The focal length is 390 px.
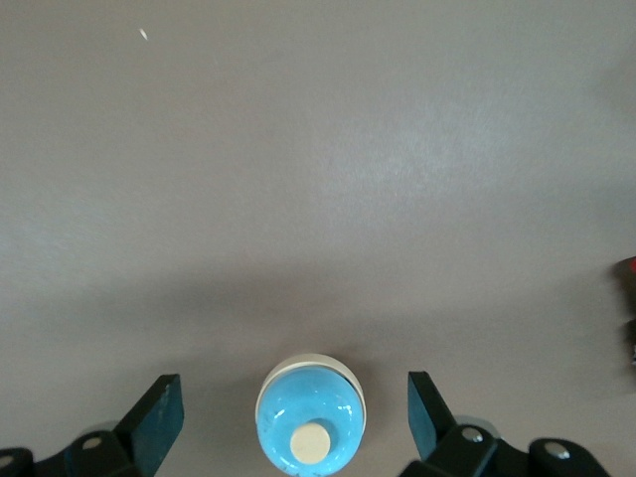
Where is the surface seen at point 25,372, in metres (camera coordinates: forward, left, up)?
(0.232, 0.179, -0.080)

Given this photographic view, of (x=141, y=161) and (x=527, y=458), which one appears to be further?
(x=141, y=161)

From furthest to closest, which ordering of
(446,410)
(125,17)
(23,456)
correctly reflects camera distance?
(125,17), (446,410), (23,456)

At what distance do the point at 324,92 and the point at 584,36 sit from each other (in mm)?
156

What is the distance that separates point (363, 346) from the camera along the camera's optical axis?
23.0cm

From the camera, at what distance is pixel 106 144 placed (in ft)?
0.744

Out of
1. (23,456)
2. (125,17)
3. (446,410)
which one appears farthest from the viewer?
(125,17)

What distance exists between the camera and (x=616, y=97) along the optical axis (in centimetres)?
22.4

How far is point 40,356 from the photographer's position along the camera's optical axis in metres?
0.231

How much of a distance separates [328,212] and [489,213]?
0.313 feet

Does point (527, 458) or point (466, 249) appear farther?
point (466, 249)

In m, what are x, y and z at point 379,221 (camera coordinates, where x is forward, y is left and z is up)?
(0.228, -0.035, 0.011)

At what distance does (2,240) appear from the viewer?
0.229 meters

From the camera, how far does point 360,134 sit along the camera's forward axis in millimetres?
226

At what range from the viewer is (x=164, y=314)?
9.05 inches

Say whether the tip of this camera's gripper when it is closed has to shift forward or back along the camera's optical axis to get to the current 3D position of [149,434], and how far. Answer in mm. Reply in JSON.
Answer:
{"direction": "back", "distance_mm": 44}

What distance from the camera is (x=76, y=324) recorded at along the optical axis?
0.230 metres

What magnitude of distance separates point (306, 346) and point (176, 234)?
0.336ft

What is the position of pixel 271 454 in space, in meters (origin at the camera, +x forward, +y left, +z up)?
(0.197, 0.025, -0.111)

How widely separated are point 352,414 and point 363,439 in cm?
4.6

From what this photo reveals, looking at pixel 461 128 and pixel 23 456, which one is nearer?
pixel 23 456

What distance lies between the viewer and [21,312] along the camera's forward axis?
0.230 meters

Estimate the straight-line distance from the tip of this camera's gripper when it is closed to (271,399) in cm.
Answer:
4.8

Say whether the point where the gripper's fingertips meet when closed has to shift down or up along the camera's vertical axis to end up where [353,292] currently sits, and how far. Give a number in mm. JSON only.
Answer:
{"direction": "up", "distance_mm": 29}

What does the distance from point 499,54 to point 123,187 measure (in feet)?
0.772

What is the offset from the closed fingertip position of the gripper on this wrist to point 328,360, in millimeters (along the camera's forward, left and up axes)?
(61, -16, -10)

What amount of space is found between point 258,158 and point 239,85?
0.144ft
